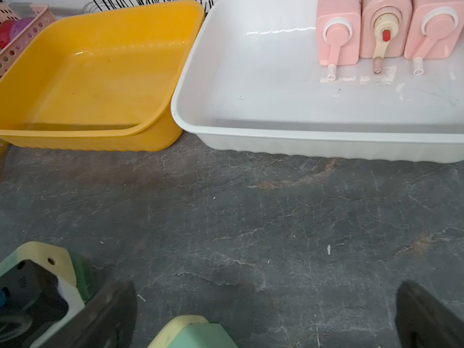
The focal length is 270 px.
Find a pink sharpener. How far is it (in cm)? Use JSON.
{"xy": [338, 14], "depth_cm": 32.3}
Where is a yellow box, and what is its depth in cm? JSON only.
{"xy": [85, 92], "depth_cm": 49.7}
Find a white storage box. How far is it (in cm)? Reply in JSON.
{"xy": [255, 98], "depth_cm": 39.0}
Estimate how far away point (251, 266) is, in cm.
28.1
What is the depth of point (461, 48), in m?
0.331
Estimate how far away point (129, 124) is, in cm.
42.6
